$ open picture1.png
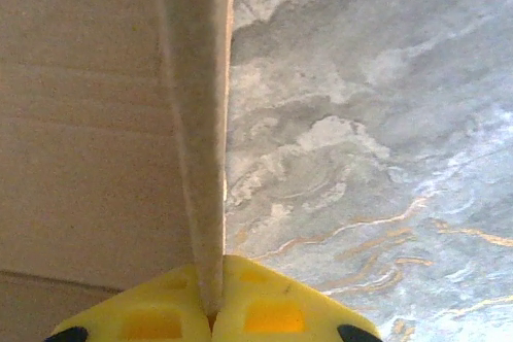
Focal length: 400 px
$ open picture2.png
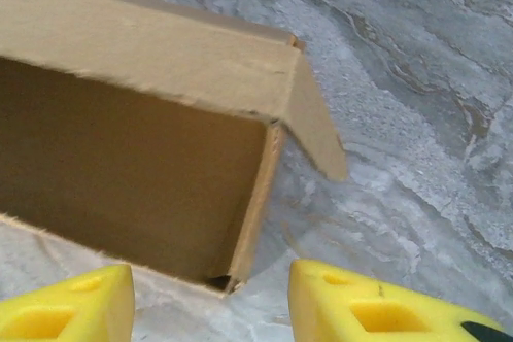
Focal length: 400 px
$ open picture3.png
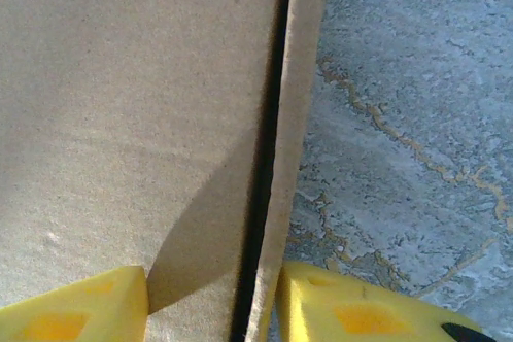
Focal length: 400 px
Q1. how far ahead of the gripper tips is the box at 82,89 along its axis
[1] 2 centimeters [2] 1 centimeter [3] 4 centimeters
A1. 3

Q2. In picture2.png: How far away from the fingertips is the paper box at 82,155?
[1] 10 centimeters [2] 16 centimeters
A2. 2

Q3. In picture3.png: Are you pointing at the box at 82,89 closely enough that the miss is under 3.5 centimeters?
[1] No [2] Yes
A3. 1

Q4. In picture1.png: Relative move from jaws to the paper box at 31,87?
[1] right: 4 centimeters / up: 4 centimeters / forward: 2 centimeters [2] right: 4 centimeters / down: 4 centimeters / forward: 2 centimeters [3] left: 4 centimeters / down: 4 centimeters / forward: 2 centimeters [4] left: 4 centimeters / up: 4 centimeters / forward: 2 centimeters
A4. 4

